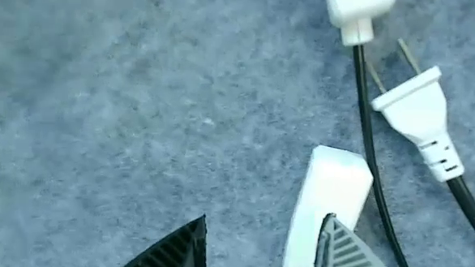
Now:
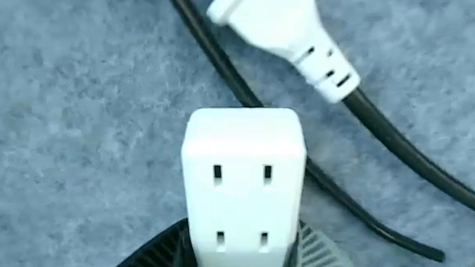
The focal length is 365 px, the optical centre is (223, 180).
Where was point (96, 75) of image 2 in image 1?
[285, 115]
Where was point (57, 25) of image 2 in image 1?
[274, 78]
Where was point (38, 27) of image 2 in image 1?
[262, 77]
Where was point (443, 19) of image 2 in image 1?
out of view
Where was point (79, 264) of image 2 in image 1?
[212, 236]
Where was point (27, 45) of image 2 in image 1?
[250, 84]
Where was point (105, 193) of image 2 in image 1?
[254, 193]
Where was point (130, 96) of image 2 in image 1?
[300, 134]
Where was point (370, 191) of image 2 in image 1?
[452, 257]
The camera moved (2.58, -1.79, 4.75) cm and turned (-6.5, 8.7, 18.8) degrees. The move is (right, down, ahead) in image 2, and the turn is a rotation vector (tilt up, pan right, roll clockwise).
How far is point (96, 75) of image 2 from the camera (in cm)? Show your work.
Match in image 1: (285, 115)
Lens distortion: small
Corrected for the turn = (285, 115) rotated by (6.5, -8.7, -18.8) degrees = (199, 65)
Disparity in x = 199 - 96 = 103 px
Pixels from centre = 199 - 223 = -24 px
Depth = (focal length × move right - pixels from centre × move ahead) / disparity = (365 × 2.58 - (-24) × 4.75) / 103 = (941.7 - (-114)) / 103 = 1055.7 / 103 = 10.2 cm
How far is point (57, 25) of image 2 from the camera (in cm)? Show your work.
Match in image 1: (274, 78)
Lens distortion: small
Corrected for the turn = (274, 78) rotated by (6.5, -8.7, -18.8) degrees = (176, 30)
Disparity in x = 176 - 57 = 119 px
Pixels from centre = 176 - 223 = -47 px
Depth = (focal length × move right - pixels from centre × move ahead) / disparity = (365 × 2.58 - (-47) × 4.75) / 119 = (941.7 - (-223.25)) / 119 = 1164.95 / 119 = 9.8 cm
